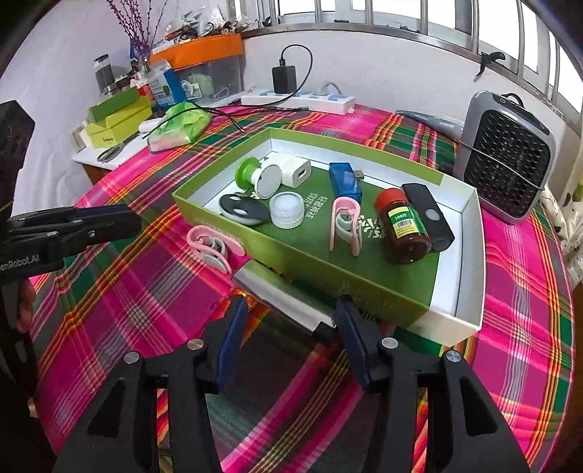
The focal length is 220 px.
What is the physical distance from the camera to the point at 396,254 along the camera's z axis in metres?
0.141

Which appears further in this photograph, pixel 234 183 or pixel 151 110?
pixel 151 110

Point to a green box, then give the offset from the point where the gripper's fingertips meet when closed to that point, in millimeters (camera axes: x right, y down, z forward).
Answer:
(226, 223), offset (-44, -50, 16)

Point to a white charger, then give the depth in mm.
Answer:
(293,169), 198 mm

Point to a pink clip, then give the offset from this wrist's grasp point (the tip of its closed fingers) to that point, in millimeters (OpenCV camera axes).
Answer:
[344, 227], offset (39, -49, 33)

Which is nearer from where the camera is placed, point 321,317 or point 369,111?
point 321,317

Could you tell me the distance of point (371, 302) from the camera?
117 mm

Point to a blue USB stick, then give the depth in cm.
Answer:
(344, 180), 19.2 cm

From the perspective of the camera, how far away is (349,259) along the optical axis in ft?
0.513

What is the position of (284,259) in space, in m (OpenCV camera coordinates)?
(-0.004, 0.009, 0.137)

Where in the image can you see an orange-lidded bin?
(203, 54)

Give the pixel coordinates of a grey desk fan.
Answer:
(505, 156)

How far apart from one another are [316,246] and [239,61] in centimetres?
72.4

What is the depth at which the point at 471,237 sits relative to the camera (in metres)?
0.140

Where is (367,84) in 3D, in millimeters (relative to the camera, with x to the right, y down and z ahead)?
(202, -419, 452)

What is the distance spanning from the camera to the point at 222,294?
147 millimetres

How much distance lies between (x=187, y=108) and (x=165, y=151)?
10.4 cm

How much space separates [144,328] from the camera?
12.9 cm

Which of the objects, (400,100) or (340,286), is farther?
(400,100)

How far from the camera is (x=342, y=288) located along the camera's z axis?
4.87 inches

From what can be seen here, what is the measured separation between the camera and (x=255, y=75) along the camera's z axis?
1.846 feet

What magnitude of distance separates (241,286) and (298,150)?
0.571 ft

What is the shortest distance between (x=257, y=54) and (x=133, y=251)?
26.69 inches
